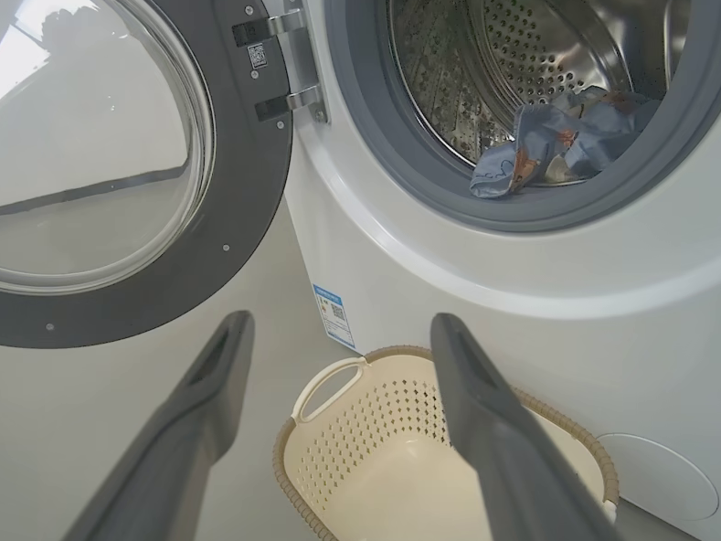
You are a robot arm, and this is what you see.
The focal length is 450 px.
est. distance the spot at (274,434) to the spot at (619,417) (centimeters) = 42.3
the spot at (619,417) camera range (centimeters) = 42.0
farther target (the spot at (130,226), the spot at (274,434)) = spot at (274,434)
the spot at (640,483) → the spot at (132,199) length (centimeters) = 56.4
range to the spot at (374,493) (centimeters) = 54.0
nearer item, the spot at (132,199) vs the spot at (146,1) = spot at (146,1)
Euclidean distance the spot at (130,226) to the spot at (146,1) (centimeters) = 20.9
